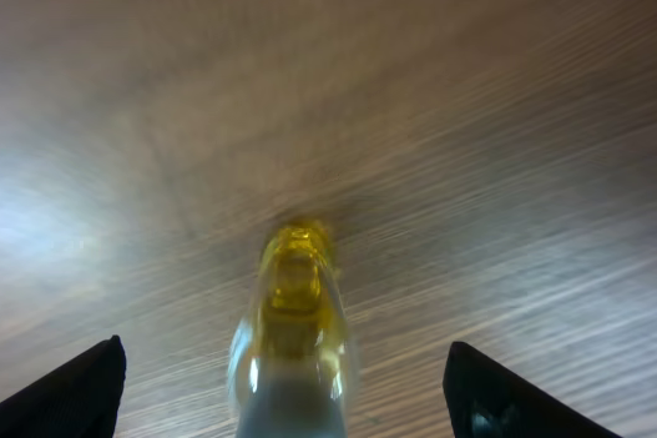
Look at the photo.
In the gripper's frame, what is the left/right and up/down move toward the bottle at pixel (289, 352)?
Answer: 0.2 cm to the right; 7.6 cm down.
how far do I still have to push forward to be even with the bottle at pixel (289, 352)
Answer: Around 8.2 cm.
